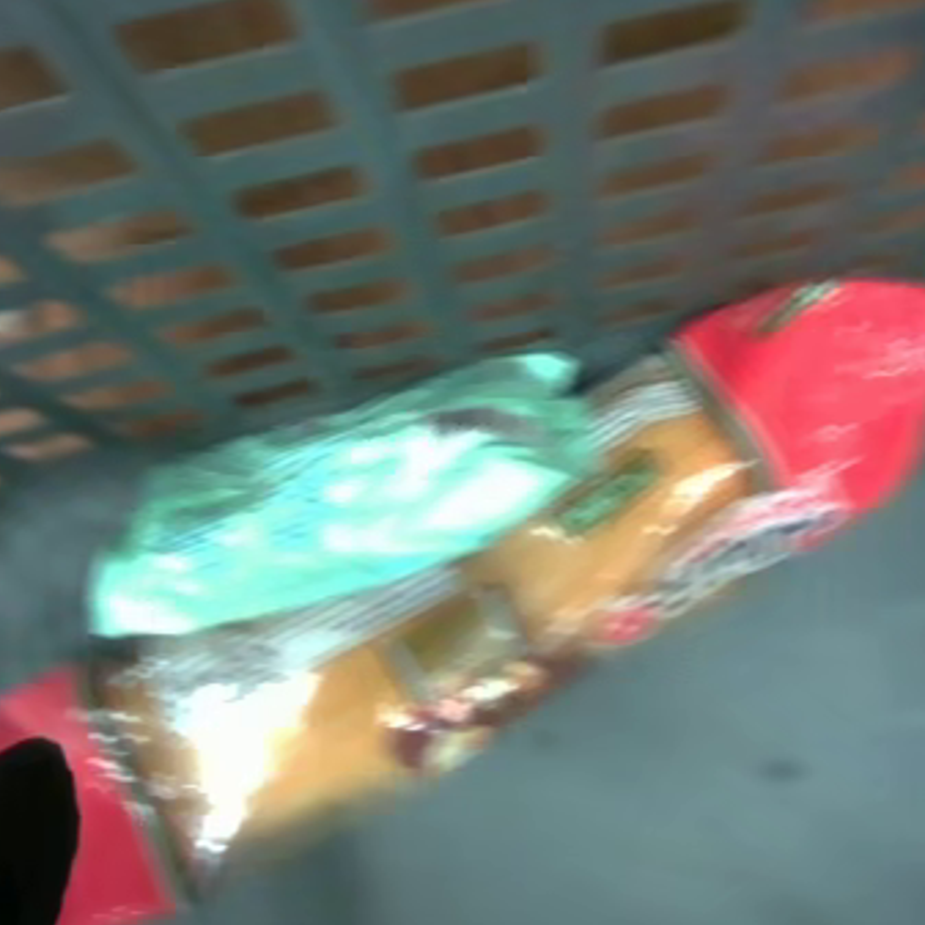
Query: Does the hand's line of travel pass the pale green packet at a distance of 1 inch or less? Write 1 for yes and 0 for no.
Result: 0
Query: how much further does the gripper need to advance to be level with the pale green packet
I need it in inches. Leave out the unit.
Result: 4.9
